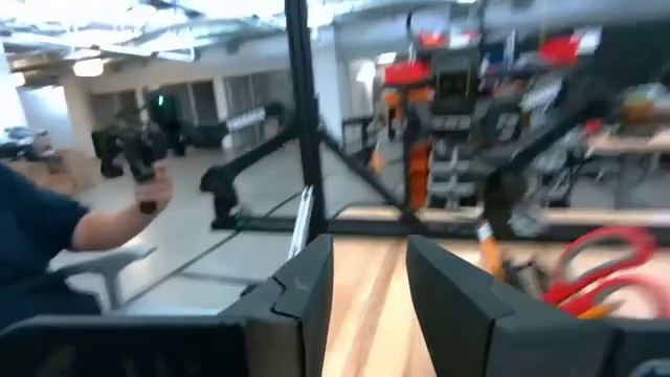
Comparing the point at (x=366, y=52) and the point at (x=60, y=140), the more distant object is the point at (x=366, y=52).
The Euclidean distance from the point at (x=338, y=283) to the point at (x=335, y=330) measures 0.1 metres.
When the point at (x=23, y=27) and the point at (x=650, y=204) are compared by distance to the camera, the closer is the point at (x=650, y=204).
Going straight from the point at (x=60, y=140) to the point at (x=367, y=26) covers 4.4 metres.
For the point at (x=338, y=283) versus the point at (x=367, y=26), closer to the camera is the point at (x=338, y=283).
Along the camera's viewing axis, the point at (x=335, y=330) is 0.4 metres out.
